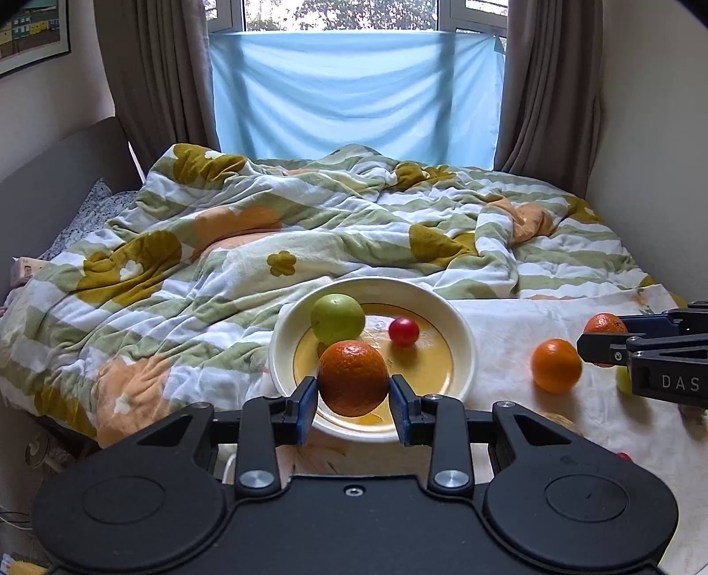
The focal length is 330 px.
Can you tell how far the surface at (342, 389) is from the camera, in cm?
Its depth is about 13.4 cm.

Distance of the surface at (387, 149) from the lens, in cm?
136.8 cm, roughly.

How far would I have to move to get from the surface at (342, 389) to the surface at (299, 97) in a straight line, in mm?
Around 1452 mm.

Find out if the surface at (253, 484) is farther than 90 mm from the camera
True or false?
False

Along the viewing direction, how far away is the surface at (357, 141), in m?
1.346 m or so.

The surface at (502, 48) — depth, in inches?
Roughly 38.6 in.

